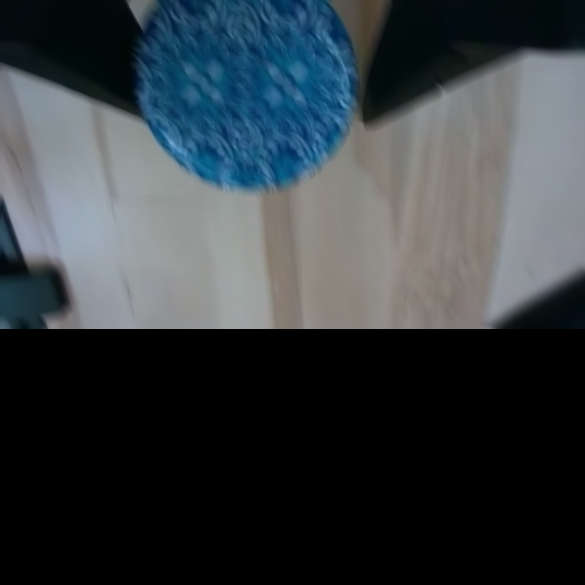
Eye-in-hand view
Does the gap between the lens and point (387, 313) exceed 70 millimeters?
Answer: Yes
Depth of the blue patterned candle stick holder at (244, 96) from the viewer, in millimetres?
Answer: Roughly 86 millimeters.
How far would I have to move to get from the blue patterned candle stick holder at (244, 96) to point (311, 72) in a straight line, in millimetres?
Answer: 20 millimeters
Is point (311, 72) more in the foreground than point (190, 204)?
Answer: Yes
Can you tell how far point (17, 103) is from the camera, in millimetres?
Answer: Roughly 143 millimeters from the viewpoint.
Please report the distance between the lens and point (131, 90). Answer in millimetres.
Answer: Around 84 millimeters.
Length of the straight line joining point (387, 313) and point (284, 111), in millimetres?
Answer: roughly 127 millimeters
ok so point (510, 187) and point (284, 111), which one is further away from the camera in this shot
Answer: That would be point (510, 187).
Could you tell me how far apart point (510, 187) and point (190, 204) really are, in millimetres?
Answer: That's roughly 148 millimeters.
